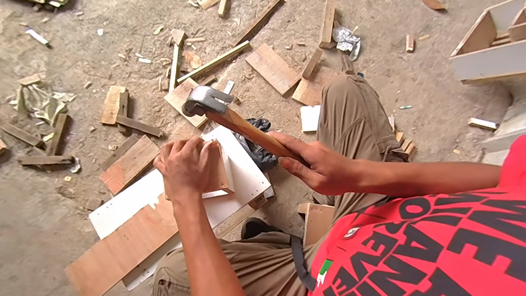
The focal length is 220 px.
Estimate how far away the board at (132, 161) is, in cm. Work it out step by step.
Edges: (107, 187), (155, 143)
True size ≈ 24.9 cm
Size in pixels = sqrt((155 - 107)^2 + (187 - 143)^2) = 65 px
Depth = focal length * true size / size in pixels = 220 * 24.9 / 65 = 84.3 cm
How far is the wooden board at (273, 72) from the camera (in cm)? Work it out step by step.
Edges: (254, 51), (293, 86)
True size ≈ 22.6 cm
Size in pixels = sqrt((293 - 254)^2 + (86 - 51)^2) = 52 px
Depth = focal length * true size / size in pixels = 220 * 22.6 / 52 = 95.6 cm
